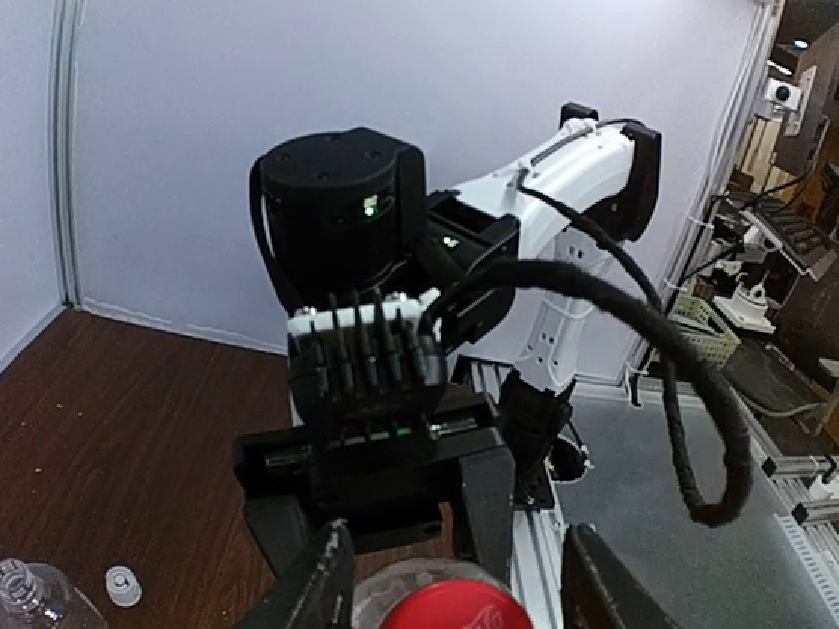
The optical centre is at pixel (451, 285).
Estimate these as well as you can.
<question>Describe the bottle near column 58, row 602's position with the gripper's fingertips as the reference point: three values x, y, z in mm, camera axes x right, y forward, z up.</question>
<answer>-258, 123, -153</answer>
